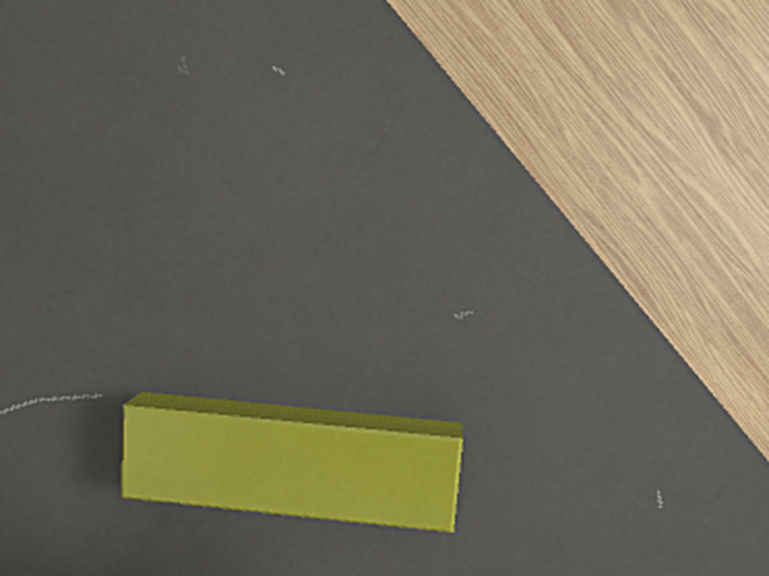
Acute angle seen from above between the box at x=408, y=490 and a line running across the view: 5 deg
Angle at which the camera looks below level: 82 deg
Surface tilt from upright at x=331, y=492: 90 deg
